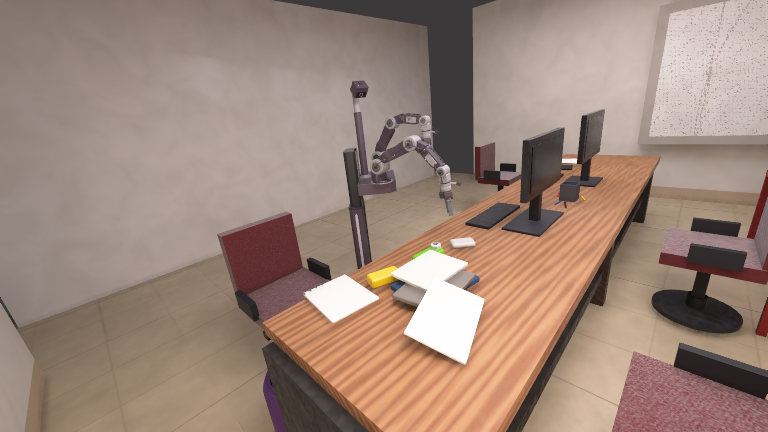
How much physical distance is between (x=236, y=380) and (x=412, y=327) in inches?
60.48

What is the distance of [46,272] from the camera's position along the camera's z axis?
2.881m

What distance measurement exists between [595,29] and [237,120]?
4924 millimetres

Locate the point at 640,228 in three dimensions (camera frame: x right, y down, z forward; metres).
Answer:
(2.860, 0.139, 3.423)

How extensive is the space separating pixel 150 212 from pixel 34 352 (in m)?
1.475

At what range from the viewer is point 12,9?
8.219 ft

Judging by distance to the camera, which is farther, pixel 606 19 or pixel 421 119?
pixel 606 19

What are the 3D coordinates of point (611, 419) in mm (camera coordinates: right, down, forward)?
(1114, 997, 1503)

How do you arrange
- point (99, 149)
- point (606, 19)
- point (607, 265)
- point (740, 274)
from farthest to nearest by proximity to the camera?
point (606, 19), point (99, 149), point (607, 265), point (740, 274)

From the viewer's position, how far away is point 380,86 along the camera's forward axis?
546.2cm

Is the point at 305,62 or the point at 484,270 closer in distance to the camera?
the point at 484,270

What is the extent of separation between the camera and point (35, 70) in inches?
103.98

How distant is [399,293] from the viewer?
1314mm

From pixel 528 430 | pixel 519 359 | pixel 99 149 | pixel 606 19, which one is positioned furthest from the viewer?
pixel 606 19

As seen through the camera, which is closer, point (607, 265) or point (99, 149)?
point (607, 265)

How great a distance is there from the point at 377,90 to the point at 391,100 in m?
0.386

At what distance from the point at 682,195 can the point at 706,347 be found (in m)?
3.210

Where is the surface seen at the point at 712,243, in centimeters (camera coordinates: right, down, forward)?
(210.0, 17.6, 196.3)

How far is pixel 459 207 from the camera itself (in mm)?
4734

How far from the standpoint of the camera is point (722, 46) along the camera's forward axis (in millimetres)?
3366

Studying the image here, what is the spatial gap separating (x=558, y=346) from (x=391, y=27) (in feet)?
18.383

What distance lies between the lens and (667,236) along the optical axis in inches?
83.10

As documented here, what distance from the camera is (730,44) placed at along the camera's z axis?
10.905 ft
